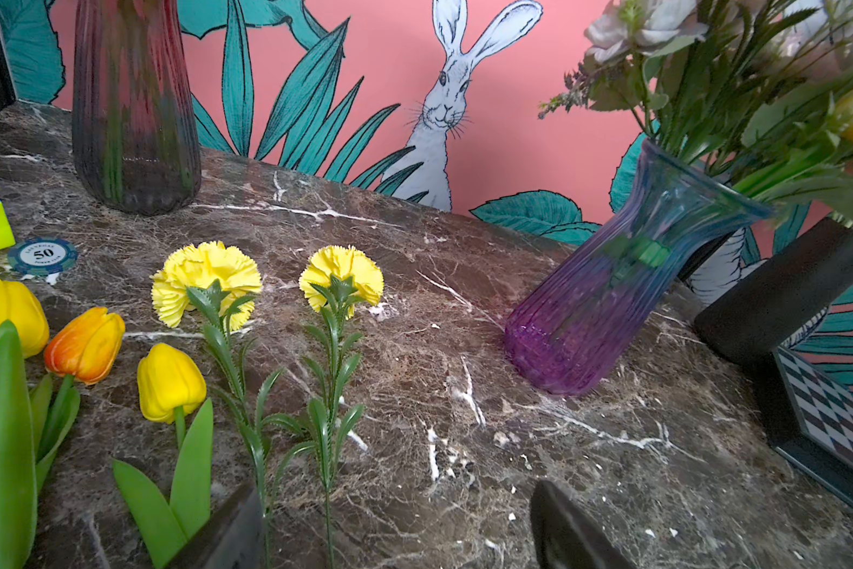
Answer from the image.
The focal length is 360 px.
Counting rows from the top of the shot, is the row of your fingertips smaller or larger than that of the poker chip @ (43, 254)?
larger
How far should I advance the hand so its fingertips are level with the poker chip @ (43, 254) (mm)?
199
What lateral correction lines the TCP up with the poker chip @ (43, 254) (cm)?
left by 26.7
